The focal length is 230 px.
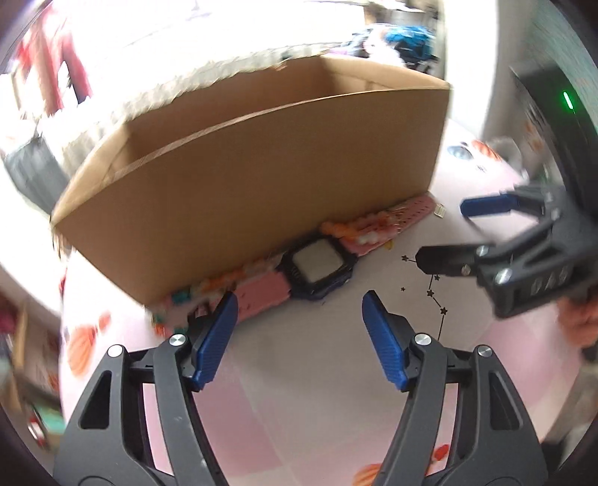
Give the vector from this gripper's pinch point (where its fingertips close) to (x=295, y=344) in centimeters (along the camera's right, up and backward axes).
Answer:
(-0.4, -4.1, -2.2)

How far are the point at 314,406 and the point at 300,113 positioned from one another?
17.5 centimetres

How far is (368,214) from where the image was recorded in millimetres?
198

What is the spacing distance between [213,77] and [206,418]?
6.776 ft

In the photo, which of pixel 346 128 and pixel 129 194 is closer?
pixel 129 194

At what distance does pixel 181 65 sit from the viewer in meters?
1.23

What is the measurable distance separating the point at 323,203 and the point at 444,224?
0.437 feet

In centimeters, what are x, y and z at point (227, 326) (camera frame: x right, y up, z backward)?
(-3.6, -4.2, -10.2)

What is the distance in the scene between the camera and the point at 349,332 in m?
0.15

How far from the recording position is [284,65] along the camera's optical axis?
26.5cm

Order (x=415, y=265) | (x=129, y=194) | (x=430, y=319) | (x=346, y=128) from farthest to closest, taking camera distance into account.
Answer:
(x=415, y=265)
(x=430, y=319)
(x=346, y=128)
(x=129, y=194)

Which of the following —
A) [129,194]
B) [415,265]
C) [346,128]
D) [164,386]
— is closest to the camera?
[164,386]

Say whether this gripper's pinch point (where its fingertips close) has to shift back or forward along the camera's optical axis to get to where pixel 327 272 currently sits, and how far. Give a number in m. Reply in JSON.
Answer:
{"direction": "forward", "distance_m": 0.028}

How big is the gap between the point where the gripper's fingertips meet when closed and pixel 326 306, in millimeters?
46

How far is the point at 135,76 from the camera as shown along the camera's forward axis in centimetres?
107.2

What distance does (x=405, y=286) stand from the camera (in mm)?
168

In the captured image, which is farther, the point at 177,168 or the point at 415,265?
the point at 415,265

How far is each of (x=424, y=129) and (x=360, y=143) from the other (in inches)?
2.52

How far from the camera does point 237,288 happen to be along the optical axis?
16.6 centimetres

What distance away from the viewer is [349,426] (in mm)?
109

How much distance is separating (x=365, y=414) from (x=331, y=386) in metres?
0.03

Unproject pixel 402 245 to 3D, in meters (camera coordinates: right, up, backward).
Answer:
(0.092, -0.006, -0.192)

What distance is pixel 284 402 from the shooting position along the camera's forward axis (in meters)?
0.13

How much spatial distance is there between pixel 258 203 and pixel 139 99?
1956 mm

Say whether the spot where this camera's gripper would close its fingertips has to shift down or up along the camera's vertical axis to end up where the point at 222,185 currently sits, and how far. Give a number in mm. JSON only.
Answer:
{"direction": "up", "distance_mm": 64}

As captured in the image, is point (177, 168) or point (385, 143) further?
point (385, 143)

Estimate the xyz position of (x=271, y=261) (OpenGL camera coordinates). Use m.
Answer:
(-0.023, -0.018, -0.180)
